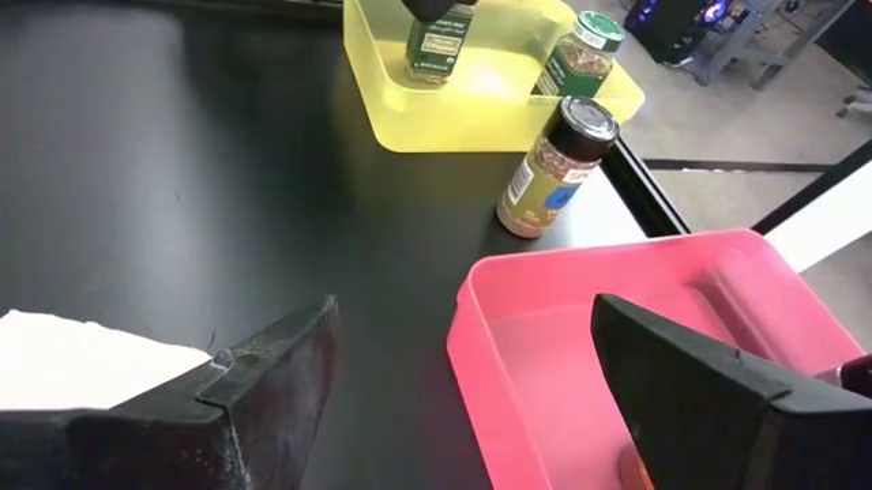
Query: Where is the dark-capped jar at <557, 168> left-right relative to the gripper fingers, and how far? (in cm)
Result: Right 7.2 cm
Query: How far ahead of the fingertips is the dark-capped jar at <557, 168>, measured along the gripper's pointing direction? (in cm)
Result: 19.6 cm
